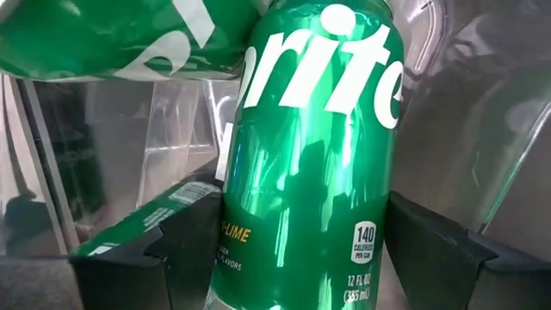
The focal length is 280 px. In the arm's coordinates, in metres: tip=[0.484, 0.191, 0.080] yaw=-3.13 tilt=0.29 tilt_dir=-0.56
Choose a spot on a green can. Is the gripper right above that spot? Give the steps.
Green can: at (310, 164)
Spot straight below the gripper: (303, 206)
Offset right in the image ~ 0.006 m
Offset up in the image ~ 0.023 m
Image right, in the arm's axes = (cos(yaw), sin(yaw)) = (cos(-3.13), sin(-3.13)) = (-1.000, -0.012)
Image up, in the arm's axes = (-sin(yaw), cos(yaw)) = (0.012, -1.000)
Move = offset right * image right + offset up * image up = 0.006 * (-1.000, -0.012) + 0.023 * (0.012, -1.000) = (-0.006, -0.023) m
New position = tip + move = (0.484, 0.191) + (-0.006, -0.023) = (0.478, 0.168) m
Distance to move = sqrt((-0.006)**2 + (-0.023)**2) = 0.024 m
Lined up (within 0.02 m)? 0.024 >= 0.02, so no
